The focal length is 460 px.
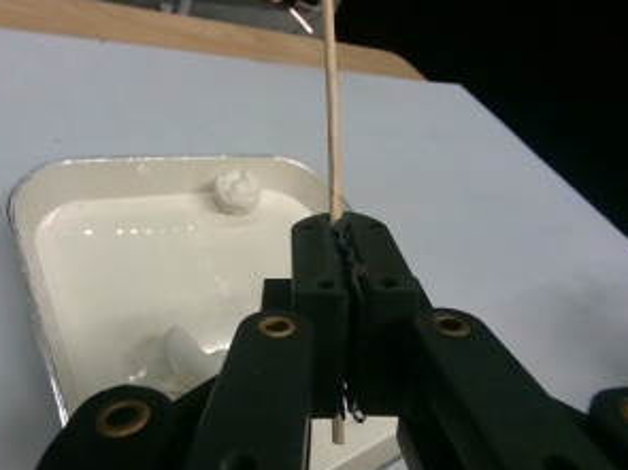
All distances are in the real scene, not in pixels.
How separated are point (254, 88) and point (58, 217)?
18.5 centimetres

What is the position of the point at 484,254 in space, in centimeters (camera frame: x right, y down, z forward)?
(11.1, 1.3, 30.7)

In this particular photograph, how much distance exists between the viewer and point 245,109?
0.298 metres

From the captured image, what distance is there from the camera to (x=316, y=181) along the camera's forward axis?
24.7cm

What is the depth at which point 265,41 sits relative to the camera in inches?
16.69

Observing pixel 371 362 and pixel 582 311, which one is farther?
pixel 582 311

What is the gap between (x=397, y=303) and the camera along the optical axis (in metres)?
0.079

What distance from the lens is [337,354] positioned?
0.079 metres

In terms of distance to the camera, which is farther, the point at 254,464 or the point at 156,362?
the point at 156,362

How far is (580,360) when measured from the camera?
10.77 inches

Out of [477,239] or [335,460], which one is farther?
[477,239]

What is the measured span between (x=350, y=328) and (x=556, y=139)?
0.834 meters

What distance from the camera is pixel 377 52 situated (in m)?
0.548

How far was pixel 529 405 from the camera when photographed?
0.186ft

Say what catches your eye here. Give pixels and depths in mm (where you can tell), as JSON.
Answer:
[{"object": "thin wooden skewer", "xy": [331, 101]}, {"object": "tray", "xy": [118, 262], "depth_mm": 176}]

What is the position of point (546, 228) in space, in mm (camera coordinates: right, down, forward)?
(184, -5, 375)

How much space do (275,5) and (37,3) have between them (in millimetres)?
2253

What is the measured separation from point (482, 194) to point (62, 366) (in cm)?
31.8
